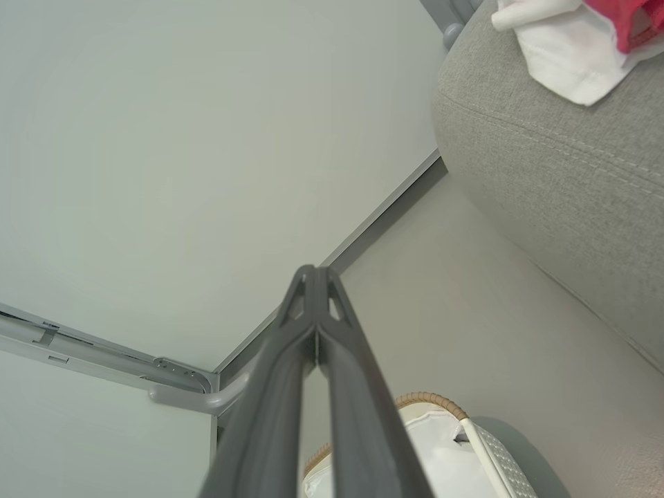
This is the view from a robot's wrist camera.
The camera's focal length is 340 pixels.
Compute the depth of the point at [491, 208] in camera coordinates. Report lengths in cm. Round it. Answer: 36cm
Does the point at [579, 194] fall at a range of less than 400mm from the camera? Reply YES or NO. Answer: YES
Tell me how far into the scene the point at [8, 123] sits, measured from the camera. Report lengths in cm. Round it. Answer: 48cm
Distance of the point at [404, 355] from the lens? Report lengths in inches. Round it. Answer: 24in
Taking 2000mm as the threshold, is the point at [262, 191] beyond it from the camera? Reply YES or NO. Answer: NO
